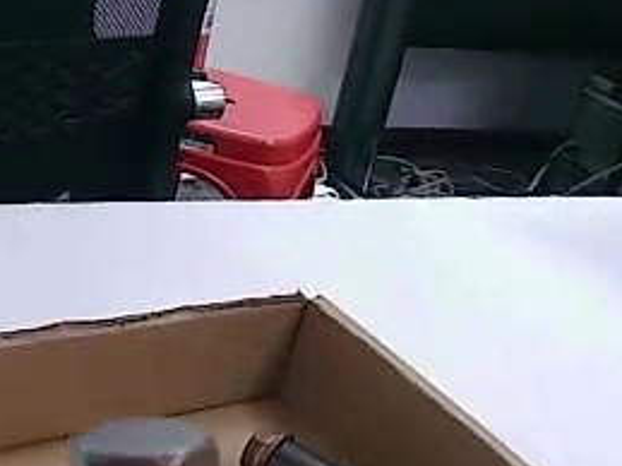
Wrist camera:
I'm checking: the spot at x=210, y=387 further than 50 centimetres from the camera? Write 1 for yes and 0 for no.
0
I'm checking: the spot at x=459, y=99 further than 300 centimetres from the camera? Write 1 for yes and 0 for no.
0
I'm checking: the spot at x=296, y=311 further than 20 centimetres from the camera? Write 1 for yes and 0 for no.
1
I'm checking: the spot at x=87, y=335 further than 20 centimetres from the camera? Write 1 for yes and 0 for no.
1
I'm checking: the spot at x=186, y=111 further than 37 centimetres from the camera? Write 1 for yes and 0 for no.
1
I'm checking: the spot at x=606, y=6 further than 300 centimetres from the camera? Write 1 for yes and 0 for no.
0
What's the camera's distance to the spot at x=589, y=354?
Approximately 45.2 centimetres.
